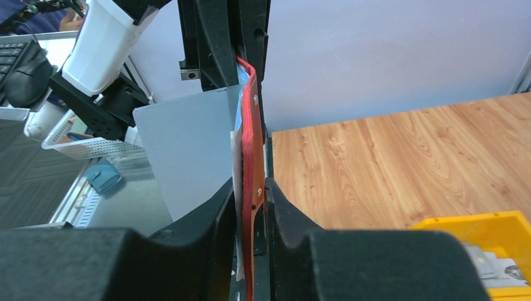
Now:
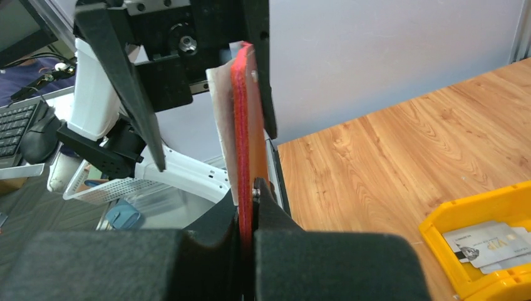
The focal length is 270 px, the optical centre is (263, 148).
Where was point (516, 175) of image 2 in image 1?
[497, 203]
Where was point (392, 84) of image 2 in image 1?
[396, 93]
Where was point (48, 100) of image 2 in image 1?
[40, 41]
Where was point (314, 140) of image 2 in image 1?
[310, 134]
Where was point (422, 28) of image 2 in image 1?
[438, 42]
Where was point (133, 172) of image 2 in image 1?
[124, 135]
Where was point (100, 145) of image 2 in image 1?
[94, 102]
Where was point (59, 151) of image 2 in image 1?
[46, 98]
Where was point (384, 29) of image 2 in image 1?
[402, 35]
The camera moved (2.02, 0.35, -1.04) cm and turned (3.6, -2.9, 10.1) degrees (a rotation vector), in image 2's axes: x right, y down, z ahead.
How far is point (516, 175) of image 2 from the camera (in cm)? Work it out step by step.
Same point in image 1: (497, 203)
Lens distortion: small
Without the rotation = (497, 203) rotated by (-3.6, 2.9, -10.1) degrees = (533, 178)
Parallax in x = 533 - 516 = 17 px
Pixels from centre = 533 - 263 = 270 px
Depth = (focal length × move right - pixels from centre × move ahead) / parallax = (270 × 2.02 - 270 × (-1.04)) / 17 = (545.4 - (-280.8)) / 17 = 826.2 / 17 = 48.6 cm
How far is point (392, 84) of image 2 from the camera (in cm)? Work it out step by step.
Same point in image 1: (396, 93)
Lens distortion: small
Without the rotation = (396, 93) rotated by (-3.6, 2.9, -10.1) degrees = (401, 85)
Parallax in x = 401 - 392 = 9 px, too small to triangulate
Depth ≈ 74.8 cm
